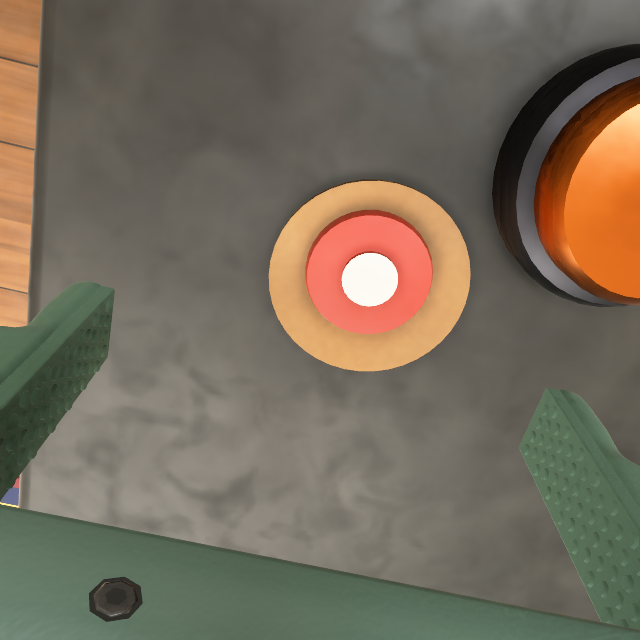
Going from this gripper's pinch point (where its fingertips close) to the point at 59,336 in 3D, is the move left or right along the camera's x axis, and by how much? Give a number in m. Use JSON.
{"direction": "left", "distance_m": 0.054}

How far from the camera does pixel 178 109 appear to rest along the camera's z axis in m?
0.241

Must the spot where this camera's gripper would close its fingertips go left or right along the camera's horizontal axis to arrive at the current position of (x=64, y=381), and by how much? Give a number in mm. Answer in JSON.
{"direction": "left", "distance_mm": 55}

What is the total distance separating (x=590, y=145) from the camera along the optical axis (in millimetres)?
202

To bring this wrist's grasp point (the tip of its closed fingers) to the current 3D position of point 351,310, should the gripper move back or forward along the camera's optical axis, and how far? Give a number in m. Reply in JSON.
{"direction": "forward", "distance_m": 0.108}

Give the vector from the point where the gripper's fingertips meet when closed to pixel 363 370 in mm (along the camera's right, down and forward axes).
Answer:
(19, 11, 129)

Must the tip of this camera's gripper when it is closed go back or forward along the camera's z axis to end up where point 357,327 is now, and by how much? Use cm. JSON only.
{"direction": "forward", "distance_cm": 11.2}

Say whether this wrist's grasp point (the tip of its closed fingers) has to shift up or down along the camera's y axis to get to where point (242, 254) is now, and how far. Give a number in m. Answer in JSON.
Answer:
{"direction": "up", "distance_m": 0.043}

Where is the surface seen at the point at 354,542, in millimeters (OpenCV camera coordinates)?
(19, 124, 328)

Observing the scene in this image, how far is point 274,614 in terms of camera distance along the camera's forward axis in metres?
0.057

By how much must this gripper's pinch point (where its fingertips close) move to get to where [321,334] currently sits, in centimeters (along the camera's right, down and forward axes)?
(-0.1, -0.7, 12.2)

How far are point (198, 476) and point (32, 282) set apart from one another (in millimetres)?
128

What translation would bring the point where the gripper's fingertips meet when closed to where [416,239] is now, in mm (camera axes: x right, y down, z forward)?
(39, -47, 96)

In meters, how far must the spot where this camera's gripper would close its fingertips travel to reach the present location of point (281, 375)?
0.138

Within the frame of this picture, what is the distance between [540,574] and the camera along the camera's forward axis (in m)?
0.334

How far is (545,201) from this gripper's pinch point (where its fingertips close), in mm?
117

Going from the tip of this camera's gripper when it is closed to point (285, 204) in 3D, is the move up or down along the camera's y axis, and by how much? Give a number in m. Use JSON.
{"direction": "up", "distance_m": 0.063}

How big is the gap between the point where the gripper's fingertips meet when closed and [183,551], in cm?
9.3

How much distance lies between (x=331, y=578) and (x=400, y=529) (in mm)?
279

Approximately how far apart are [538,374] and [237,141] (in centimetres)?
17.7
